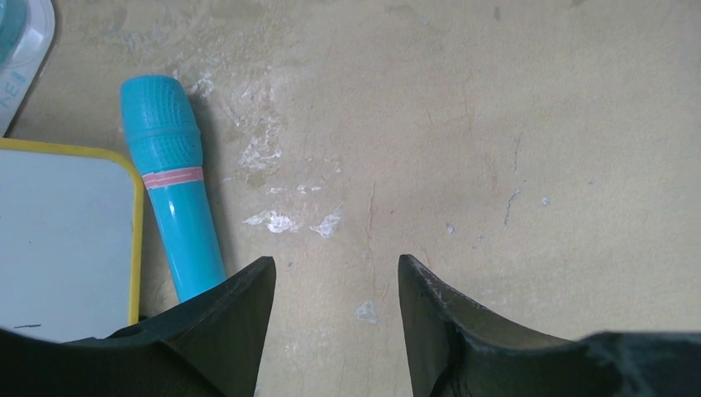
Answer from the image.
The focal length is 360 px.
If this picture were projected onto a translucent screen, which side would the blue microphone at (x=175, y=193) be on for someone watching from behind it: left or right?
Right.
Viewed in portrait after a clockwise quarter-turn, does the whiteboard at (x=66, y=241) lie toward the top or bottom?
Top.
